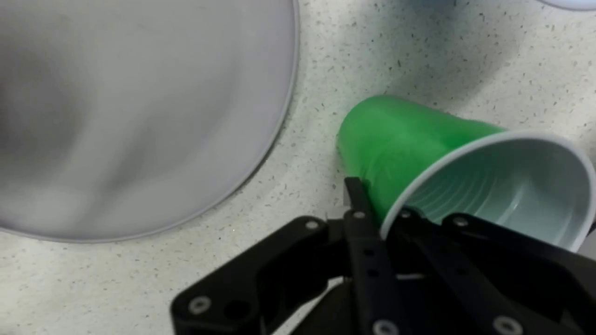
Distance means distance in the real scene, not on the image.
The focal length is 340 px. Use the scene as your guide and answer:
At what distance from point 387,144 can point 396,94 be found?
0.305ft

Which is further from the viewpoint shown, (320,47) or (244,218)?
(244,218)

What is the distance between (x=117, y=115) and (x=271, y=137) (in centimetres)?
9.6

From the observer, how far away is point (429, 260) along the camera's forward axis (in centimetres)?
9.4

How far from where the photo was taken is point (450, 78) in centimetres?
23.0

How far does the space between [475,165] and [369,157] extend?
61 mm

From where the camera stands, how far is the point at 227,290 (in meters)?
0.088

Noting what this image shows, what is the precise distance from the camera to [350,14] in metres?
0.207

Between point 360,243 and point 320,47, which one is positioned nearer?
point 360,243

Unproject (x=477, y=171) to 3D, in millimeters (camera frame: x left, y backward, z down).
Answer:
(-92, -176, 4)

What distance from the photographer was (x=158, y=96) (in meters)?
0.209

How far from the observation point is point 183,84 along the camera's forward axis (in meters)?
0.208

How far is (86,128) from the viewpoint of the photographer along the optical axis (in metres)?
0.212

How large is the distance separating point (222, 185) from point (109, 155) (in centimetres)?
7.5

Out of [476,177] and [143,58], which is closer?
[476,177]

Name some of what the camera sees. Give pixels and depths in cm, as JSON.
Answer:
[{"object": "green cup", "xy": [396, 139], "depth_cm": 14.7}, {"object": "grey plate", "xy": [186, 116], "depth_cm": 21.6}]

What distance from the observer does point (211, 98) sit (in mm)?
213

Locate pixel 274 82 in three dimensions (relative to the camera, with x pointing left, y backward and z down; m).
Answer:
(0.016, -0.208, -0.050)
